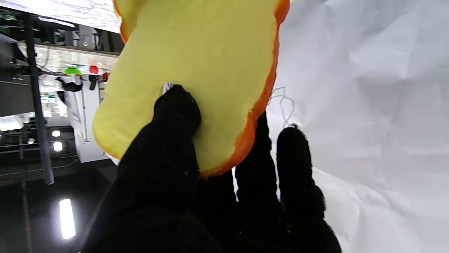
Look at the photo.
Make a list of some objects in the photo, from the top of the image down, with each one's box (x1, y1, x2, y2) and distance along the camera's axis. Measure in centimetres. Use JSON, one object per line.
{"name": "black metal pole", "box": [24, 13, 54, 184], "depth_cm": 99.1}
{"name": "green plastic object", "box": [63, 67, 82, 76], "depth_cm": 184.7}
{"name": "black metal pole", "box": [19, 126, 33, 253], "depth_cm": 361.8}
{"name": "fluorescent ceiling light", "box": [53, 142, 63, 151], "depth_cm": 422.1}

